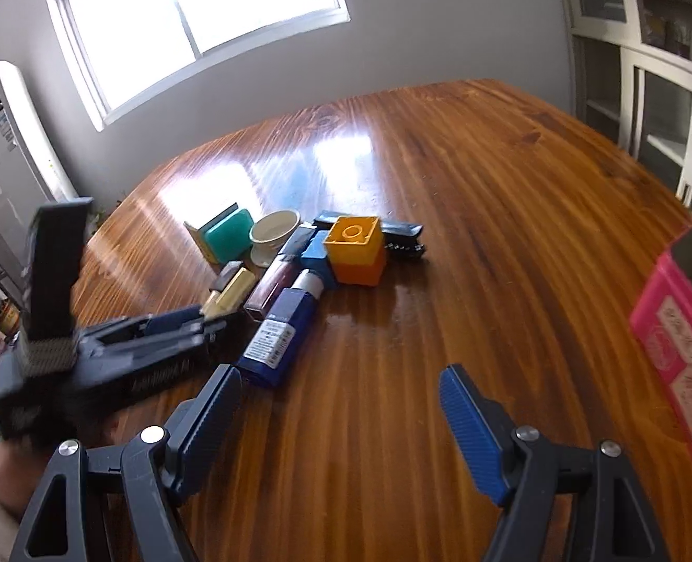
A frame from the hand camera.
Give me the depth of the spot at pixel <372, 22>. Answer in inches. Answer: 37.2 in
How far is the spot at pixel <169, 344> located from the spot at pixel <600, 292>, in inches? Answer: 10.7 in
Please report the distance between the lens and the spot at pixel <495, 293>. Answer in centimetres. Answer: 20.1 cm
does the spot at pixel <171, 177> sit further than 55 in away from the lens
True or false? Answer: false
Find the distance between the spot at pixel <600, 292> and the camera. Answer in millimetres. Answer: 174 mm
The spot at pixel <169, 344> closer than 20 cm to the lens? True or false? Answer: true
